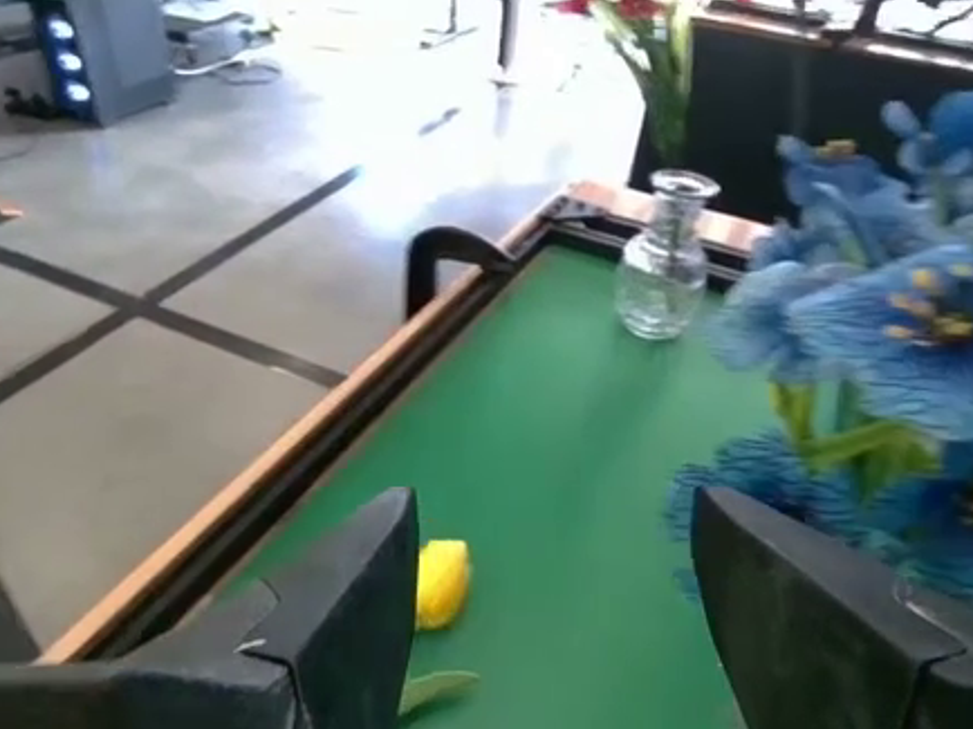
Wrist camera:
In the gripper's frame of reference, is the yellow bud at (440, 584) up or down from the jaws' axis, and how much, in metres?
down 0.174
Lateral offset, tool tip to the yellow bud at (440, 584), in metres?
left 0.037
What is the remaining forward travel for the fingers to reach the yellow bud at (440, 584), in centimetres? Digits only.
23.7
